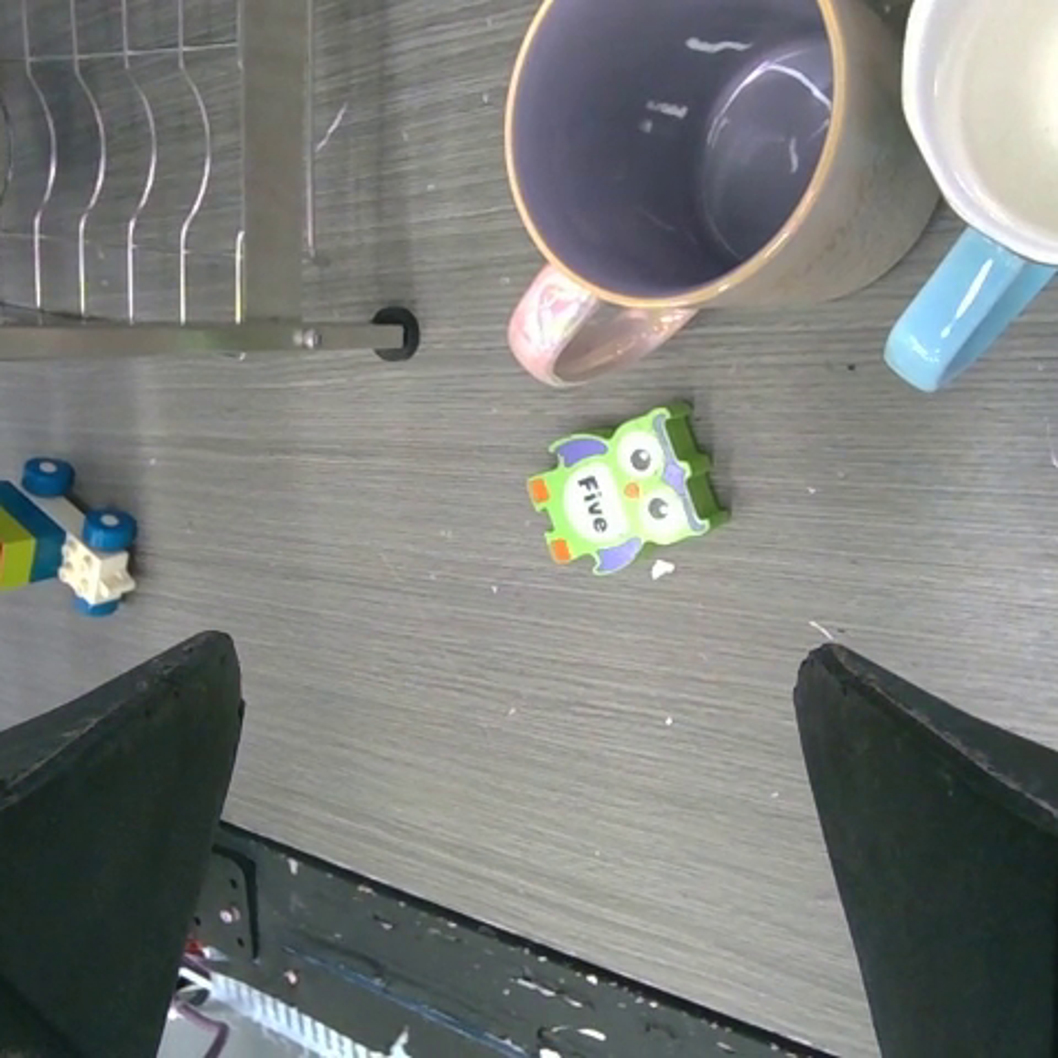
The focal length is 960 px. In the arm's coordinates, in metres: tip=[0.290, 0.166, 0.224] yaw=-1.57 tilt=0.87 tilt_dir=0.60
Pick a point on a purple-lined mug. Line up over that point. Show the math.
Purple-lined mug: at (719, 177)
Spot straight below the gripper: (872, 494)
Gap right in the picture ~ -0.053 m
Gap up in the picture ~ 0.106 m
Picture right, in the arm's axes = (cos(yaw), sin(yaw)) = (cos(-1.57), sin(-1.57)) = (0.001, -1.000)
Picture up, in the arm's axes = (-sin(yaw), cos(yaw)) = (1.000, 0.001)
Move = gap right * picture right + gap up * picture up = -0.053 * (0.001, -1.000) + 0.106 * (1.000, 0.001) = (0.106, 0.053) m
New position = tip + move = (0.290, 0.166) + (0.106, 0.053) = (0.396, 0.219) m
Distance to move = sqrt(0.106**2 + 0.053**2) = 0.119 m
Lined up before the move (within 0.02 m)? 0.119 >= 0.02, so no
